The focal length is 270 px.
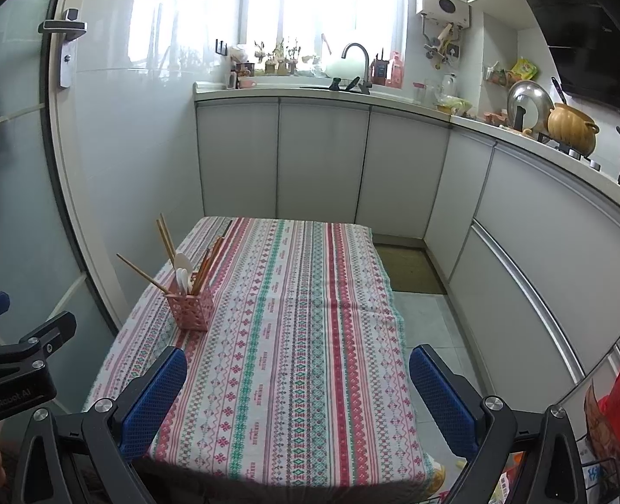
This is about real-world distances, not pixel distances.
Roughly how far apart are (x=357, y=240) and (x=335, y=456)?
0.652 metres

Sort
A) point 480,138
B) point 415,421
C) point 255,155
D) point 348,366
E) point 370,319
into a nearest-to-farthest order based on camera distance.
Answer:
point 415,421 → point 348,366 → point 370,319 → point 480,138 → point 255,155

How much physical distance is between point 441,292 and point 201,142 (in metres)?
1.387

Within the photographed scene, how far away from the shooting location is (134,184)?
2.421 ft

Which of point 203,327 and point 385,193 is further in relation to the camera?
point 385,193

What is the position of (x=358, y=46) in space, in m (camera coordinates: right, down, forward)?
(0.283, -1.172, 1.168)

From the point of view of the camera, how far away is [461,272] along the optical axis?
39.03 inches

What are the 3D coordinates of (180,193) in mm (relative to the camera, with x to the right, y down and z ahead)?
(-579, -273, 1084)

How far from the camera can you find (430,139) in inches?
44.22

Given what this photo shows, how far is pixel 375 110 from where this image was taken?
3.535 ft

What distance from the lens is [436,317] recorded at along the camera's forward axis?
3.411ft

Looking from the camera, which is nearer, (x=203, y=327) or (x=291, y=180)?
(x=203, y=327)

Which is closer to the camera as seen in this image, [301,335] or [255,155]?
[301,335]

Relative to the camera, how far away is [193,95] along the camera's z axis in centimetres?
102.0

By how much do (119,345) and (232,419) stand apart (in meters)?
0.293

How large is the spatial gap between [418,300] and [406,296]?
6.1 centimetres

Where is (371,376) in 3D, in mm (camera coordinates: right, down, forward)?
(117, 229, 452)

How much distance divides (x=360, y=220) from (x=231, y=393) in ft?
3.742

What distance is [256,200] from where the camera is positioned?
52.90 inches

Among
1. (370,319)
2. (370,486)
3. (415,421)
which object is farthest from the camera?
(370,319)

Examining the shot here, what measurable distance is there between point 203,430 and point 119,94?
88.9 centimetres

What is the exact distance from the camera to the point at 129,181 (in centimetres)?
70.7

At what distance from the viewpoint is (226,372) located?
0.433m
